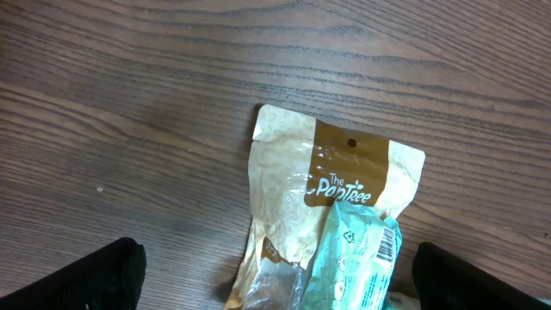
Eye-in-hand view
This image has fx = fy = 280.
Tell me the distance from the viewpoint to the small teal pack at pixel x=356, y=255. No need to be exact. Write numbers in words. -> twenty centimetres
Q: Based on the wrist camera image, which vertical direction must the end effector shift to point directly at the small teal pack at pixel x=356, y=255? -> down
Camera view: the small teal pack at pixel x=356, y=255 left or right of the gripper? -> right
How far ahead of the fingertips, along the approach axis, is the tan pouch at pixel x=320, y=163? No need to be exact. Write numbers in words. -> eleven centimetres
